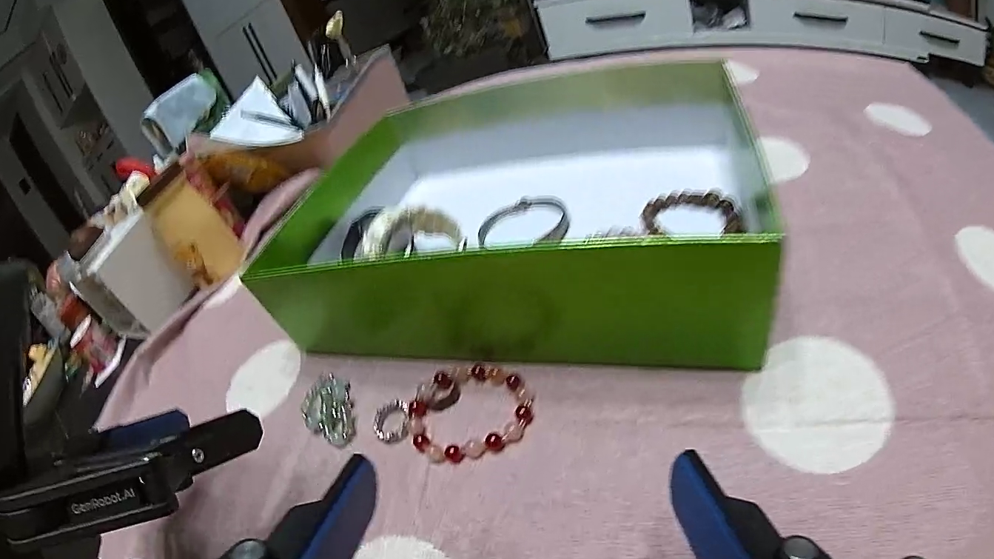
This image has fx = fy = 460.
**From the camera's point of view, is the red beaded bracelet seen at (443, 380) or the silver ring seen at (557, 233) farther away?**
The silver ring

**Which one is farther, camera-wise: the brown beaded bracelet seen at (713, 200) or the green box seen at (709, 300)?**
The brown beaded bracelet

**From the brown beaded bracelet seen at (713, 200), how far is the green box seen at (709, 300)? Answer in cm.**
12.2 centimeters

